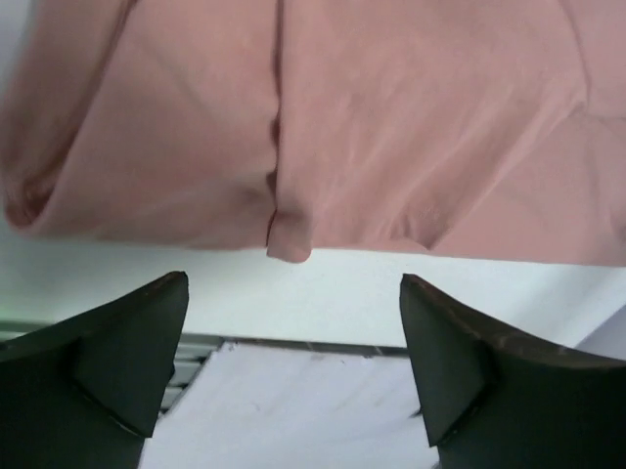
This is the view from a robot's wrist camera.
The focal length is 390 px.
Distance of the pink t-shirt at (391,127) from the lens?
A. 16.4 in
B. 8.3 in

B

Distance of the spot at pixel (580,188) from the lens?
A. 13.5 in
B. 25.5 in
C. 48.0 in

A

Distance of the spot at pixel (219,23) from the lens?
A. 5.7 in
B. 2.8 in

A

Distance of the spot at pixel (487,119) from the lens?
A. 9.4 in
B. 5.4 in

A

